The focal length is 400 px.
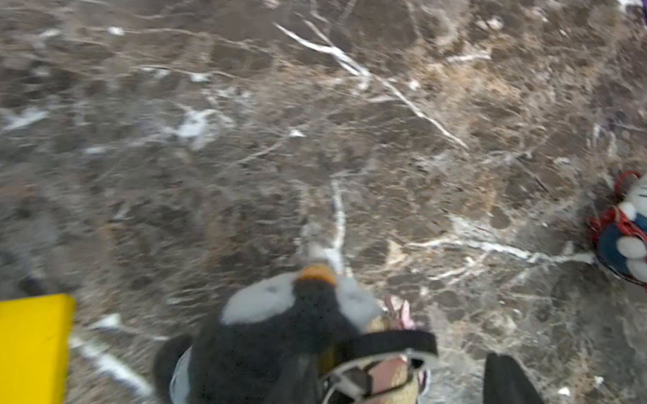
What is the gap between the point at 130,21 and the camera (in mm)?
296

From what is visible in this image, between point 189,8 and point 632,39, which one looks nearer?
point 189,8

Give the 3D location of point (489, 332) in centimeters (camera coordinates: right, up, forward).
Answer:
(11.1, -8.1, 26.5)

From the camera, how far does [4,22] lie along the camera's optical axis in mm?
288

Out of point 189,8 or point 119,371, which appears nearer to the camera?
point 119,371

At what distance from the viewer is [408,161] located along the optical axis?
11.40 inches

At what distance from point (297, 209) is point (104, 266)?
106 mm

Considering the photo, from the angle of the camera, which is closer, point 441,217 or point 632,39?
point 441,217

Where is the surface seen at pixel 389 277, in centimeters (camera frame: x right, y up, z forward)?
(4.5, -4.5, 26.8)

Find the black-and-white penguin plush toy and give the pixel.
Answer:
(267,342)

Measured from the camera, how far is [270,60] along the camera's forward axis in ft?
0.982

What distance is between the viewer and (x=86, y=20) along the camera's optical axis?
0.294 m

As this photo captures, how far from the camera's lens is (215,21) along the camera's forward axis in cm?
30.3

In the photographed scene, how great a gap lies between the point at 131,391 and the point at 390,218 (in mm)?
164

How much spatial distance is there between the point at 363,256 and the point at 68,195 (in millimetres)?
173

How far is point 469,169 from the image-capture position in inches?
11.54

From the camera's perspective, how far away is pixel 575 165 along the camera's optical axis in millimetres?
303

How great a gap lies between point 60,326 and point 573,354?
0.302 meters
